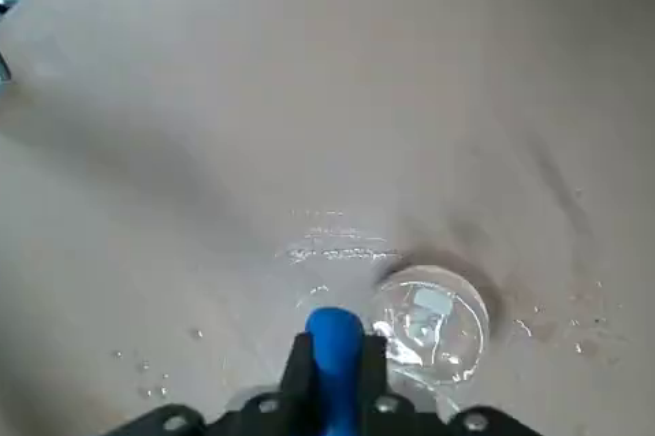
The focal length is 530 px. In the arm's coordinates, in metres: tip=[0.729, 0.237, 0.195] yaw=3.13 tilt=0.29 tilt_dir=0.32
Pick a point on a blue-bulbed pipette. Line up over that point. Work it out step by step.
Blue-bulbed pipette: pixel (332, 371)
Spot straight below the gripper: (441, 201)
Offset right in the picture ~ 0.004 m
Offset up in the picture ~ 0.009 m (measured in the arm's xy plane; from this camera angle, the point appears below the landing spot)
Picture right, in the arm's axes = (cos(yaw), sin(yaw)) = (cos(3.13), sin(3.13)) = (-1.000, 0.012)
Picture up, in the arm's axes = (-sin(yaw), cos(yaw)) = (-0.012, -1.000)
Move = offset right * picture right + offset up * picture up = 0.004 * (-1.000, 0.012) + 0.009 * (-0.012, -1.000) = (-0.004, -0.009) m
Target = tip + move = (0.729, 0.237) + (-0.004, -0.009) = (0.725, 0.228) m
Distance to move = sqrt((-0.004)**2 + (-0.009)**2) = 0.010 m
Lined up to begin with (within 0.02 m)? 0.010 < 0.02, so yes
